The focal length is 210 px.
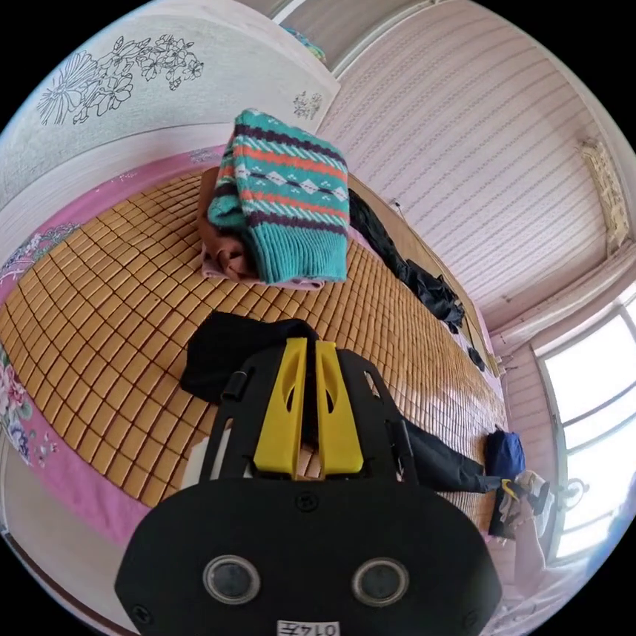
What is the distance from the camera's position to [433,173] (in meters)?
1.077

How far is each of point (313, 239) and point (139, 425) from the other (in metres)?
0.332

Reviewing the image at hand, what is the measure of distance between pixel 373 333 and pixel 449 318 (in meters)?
0.554

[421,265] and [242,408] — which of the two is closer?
[242,408]

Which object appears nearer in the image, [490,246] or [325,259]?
[325,259]

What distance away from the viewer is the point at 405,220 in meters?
1.280

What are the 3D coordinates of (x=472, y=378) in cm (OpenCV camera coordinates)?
(68.9, 25.2, 74.7)

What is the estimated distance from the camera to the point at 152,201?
0.922ft

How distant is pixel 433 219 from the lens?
1.291m

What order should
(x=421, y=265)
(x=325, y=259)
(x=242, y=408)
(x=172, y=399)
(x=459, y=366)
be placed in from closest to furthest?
(x=242, y=408) < (x=172, y=399) < (x=325, y=259) < (x=459, y=366) < (x=421, y=265)

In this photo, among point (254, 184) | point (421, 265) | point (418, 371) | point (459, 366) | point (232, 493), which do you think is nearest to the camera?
point (232, 493)

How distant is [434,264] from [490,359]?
757mm

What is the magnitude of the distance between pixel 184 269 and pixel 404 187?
1.471 meters

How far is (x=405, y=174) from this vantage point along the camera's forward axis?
1142 mm

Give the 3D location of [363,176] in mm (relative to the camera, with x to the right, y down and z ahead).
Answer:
(309, -966, 1226)

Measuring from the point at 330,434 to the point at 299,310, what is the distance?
0.300 meters

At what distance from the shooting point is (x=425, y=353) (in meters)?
0.562

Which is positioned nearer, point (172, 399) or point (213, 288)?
point (172, 399)

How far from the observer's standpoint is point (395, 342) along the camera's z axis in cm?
48.4

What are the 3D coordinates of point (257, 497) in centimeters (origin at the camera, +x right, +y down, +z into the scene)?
(-1.6, 4.7, 4.1)

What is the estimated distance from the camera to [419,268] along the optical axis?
863mm

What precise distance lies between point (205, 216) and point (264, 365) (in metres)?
0.269

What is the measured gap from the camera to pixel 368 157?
1.128 m
